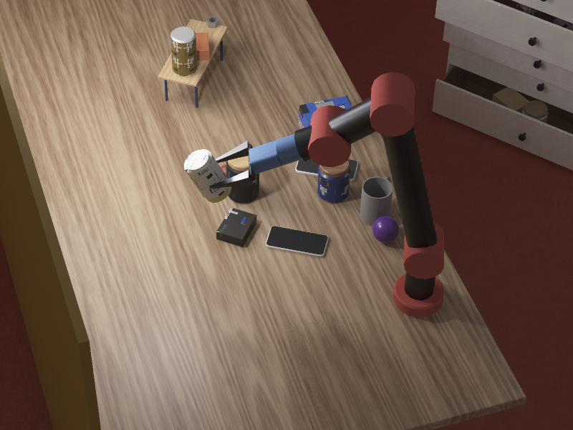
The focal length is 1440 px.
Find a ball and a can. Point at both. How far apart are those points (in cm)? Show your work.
Ball: at (385, 229), depth ≈ 351.8 cm
Can: at (183, 51), depth ≈ 375.8 cm
Gap across the image ≈ 68.8 cm
Depth gap = 375.8 − 351.8 = 24.0 cm
Straight-line distance = √(gap across the image² + depth gap²) = √(68.8² + 24.0²) = 72.9 cm
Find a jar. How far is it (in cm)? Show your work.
Position in the image: (206, 175)
Opposite edges: (192, 153), (223, 199)
Size in pixels = √((223 − 192)² + (199 − 153)²) = 55 px
True size ≈ 12.7 cm
Depth = focal length × true size / size in pixels = 1440 × 12.7 / 55 = 332.5 cm
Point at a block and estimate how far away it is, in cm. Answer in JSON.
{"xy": [203, 46], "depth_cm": 385.8}
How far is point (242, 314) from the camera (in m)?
3.40
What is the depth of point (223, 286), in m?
3.46
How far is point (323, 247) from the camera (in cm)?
354.0
